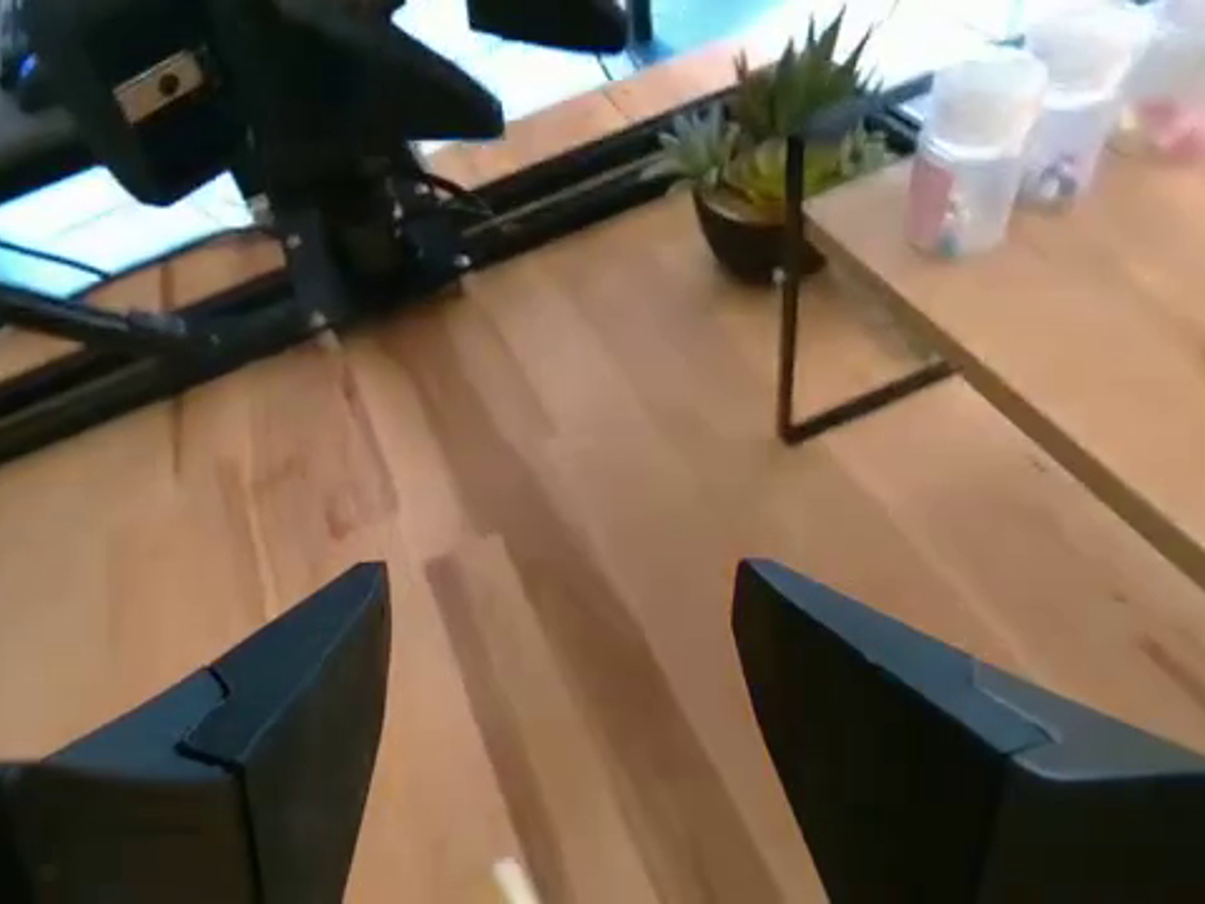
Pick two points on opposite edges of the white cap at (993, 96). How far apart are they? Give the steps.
Physical size ≈ 3.3 cm
Endpoints: (932, 88), (1039, 103)
Size in pixels = sqrt((1039 - 932)^2 + (103 - 88)^2) = 108 px
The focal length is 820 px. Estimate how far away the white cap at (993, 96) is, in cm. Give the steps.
Distance from the camera = focal length * physical size / size in pixels = 820 * 3.3 / 108 = 25.1 cm
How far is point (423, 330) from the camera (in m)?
0.561
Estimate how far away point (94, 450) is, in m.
0.554
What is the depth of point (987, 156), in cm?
26.5
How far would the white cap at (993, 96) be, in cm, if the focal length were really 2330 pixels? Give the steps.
Distance from the camera = focal length * physical size / size in pixels = 2330 * 3.3 / 108 = 71.2 cm
